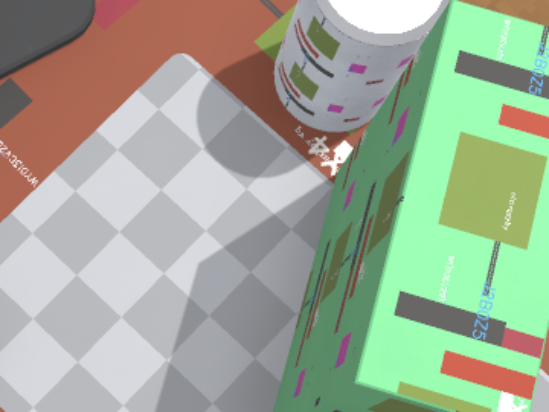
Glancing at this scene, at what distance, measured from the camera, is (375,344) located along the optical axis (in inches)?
15.57

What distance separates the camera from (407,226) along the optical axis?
410 mm

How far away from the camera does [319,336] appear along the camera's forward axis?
509 mm

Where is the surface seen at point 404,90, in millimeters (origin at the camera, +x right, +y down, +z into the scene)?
(54, -48, 483)

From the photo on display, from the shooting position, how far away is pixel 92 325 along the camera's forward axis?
0.59m

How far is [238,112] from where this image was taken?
0.64 meters

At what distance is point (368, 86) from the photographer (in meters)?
0.58

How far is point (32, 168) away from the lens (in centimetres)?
61.2

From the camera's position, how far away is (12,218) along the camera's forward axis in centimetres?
60.2

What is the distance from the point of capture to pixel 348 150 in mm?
642
